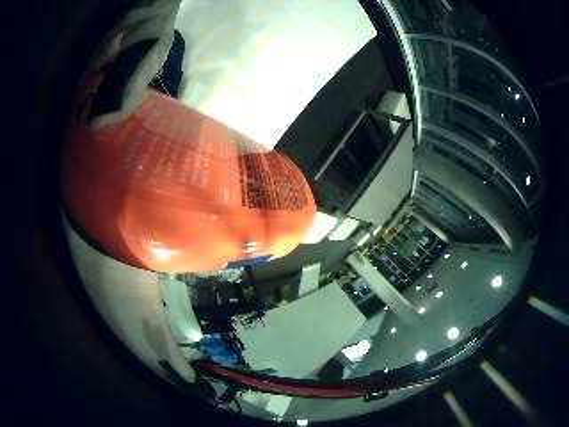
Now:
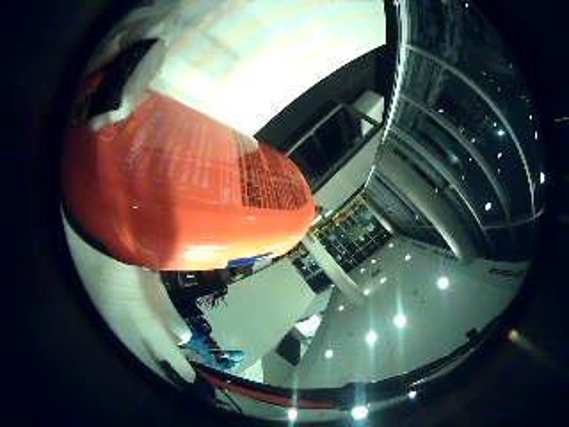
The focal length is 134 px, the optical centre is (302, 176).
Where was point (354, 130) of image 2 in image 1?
[385, 135]
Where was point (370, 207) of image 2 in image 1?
[421, 217]
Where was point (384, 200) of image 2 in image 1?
[435, 206]
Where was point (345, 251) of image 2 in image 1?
[399, 270]
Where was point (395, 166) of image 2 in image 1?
[438, 165]
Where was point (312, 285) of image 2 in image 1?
[362, 309]
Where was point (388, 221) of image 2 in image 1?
[442, 229]
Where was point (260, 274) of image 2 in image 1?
[305, 299]
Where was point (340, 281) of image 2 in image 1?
[393, 302]
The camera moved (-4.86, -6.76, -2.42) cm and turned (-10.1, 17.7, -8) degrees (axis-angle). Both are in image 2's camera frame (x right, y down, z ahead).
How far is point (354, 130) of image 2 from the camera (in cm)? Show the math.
In image 1: (385, 135)
Lens distortion: too large to triangulate
Estimated depth ≈ 194.8 cm
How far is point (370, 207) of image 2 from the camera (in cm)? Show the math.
In image 1: (421, 217)
Lens distortion: too large to triangulate
Estimated depth ≈ 447.0 cm
